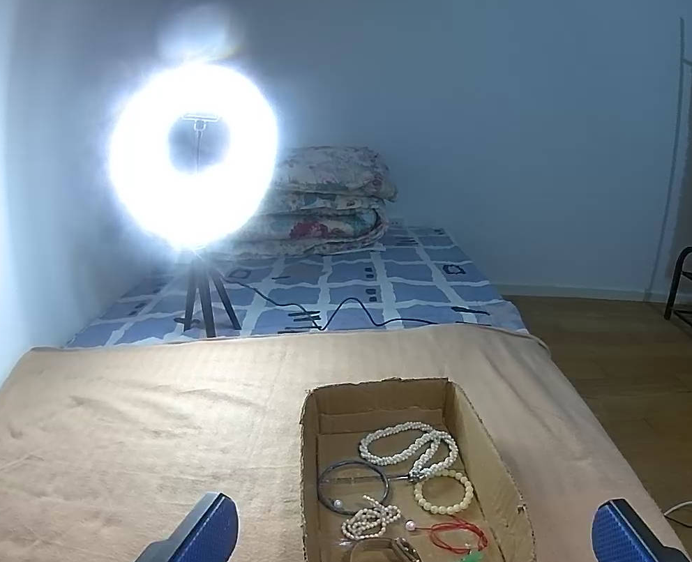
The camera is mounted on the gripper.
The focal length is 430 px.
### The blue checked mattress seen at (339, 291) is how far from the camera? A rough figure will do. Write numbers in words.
nine hundred forty-nine millimetres

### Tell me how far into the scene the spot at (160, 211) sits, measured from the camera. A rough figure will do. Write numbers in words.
six hundred eighty-one millimetres

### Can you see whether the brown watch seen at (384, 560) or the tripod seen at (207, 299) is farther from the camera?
the tripod

